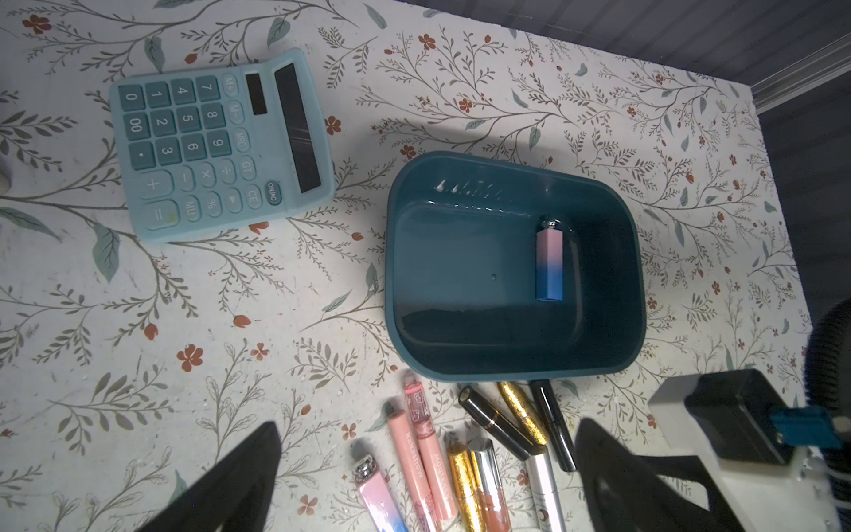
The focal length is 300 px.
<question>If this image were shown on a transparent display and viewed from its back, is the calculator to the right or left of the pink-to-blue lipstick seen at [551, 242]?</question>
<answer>Right.</answer>
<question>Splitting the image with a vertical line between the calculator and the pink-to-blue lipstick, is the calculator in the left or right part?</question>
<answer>Left.</answer>
